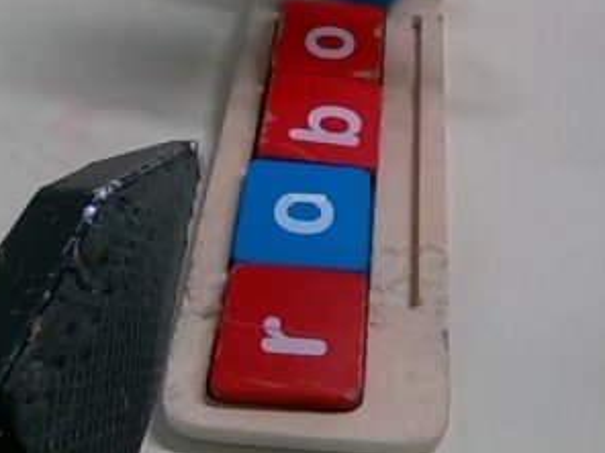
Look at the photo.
How far is the red block near (x=291, y=339) away from the small blue block near (x=305, y=213)? Give it in cm. Spell it out.
Three centimetres
Could you tell me the width of the small blue block near (x=305, y=213)? Give it in cm. Spell it out.
Three centimetres
Say the depth of the wooden tray. Give it in cm. Spell it out.
Seventeen centimetres
Looking at the picture, what's the actual width of the red block near (x=291, y=339)? Give it in cm. Spell it out.
Three centimetres
